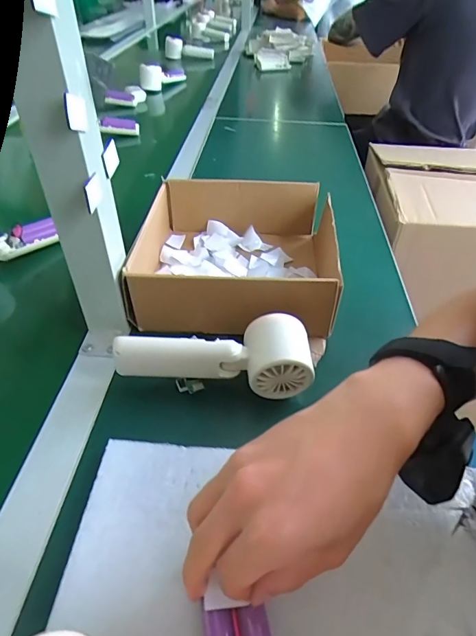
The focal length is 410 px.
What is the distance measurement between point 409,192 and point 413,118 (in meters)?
0.47

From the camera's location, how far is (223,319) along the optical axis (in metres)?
0.40

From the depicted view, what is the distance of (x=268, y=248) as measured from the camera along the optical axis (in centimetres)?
52.3

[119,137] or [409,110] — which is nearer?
[119,137]

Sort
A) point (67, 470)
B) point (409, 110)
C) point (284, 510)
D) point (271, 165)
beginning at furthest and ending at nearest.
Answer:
1. point (409, 110)
2. point (271, 165)
3. point (67, 470)
4. point (284, 510)

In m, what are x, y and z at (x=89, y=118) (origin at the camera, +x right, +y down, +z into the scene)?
(-0.107, -0.144, 0.296)

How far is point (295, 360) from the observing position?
12.83 inches

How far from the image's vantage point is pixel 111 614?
0.766ft

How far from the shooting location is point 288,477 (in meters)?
0.19

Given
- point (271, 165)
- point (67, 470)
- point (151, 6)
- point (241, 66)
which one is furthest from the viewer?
point (151, 6)

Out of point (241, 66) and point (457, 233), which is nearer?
point (457, 233)

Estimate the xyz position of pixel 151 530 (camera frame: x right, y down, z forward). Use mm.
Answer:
(-57, 140, 271)

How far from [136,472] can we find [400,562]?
0.19 m

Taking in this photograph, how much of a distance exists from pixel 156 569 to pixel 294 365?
0.17 metres

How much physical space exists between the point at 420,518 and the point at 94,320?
0.33 metres

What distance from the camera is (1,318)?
541 millimetres

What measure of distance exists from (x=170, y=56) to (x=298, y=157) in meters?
0.86

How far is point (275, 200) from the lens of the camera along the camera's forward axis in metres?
0.53

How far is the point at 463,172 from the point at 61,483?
3.078 feet

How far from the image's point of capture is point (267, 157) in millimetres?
981

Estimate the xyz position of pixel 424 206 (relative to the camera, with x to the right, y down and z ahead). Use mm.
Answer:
(360, -214, 791)

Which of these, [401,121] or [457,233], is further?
[401,121]

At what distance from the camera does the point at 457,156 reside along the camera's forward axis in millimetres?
953
